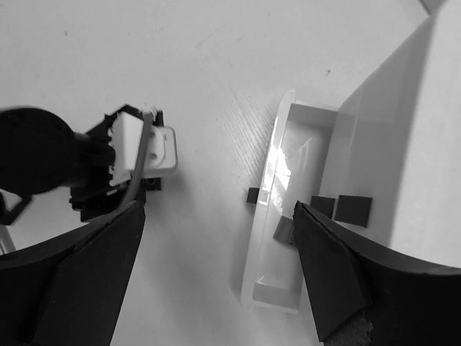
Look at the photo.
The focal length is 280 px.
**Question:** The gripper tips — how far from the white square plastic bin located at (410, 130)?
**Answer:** 4.5 in

